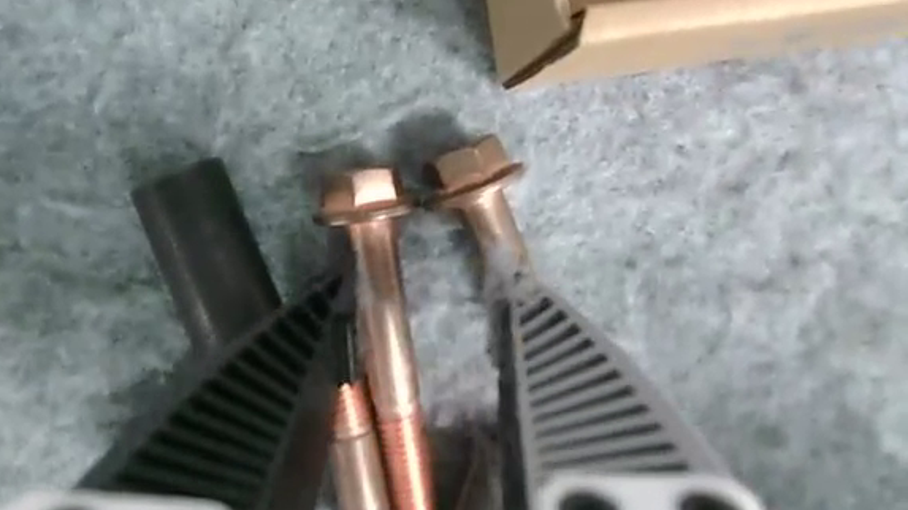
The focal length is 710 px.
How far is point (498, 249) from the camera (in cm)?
13.3
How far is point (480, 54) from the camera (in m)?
0.143
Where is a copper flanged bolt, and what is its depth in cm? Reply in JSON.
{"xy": [363, 200], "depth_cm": 12.8}
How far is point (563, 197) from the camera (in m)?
0.143
